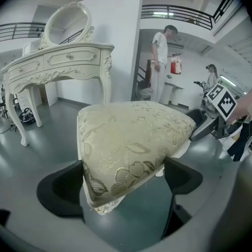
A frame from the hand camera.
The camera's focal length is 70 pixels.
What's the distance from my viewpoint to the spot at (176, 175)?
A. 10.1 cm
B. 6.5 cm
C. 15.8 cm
B

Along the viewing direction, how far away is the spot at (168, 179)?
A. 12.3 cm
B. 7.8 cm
B

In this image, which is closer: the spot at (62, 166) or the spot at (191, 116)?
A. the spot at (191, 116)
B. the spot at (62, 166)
B

